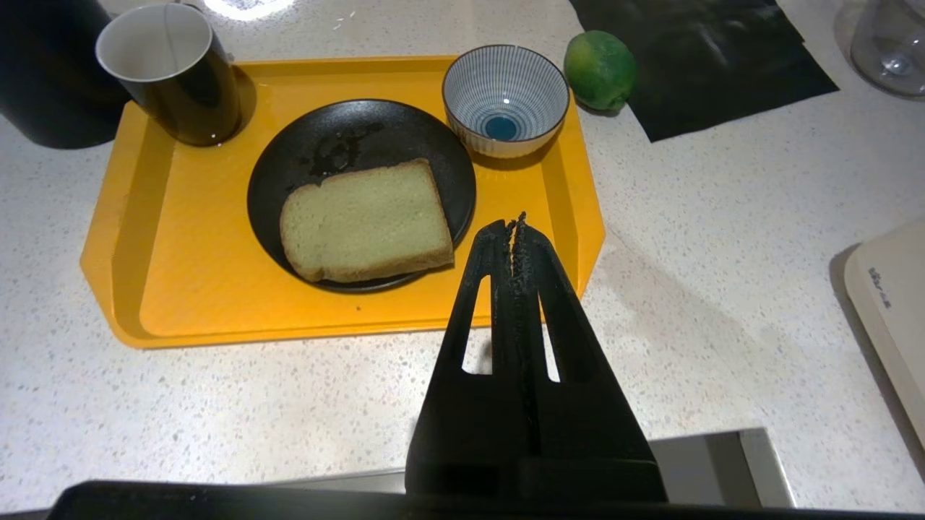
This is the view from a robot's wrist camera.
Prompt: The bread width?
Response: It measures about 132 mm.

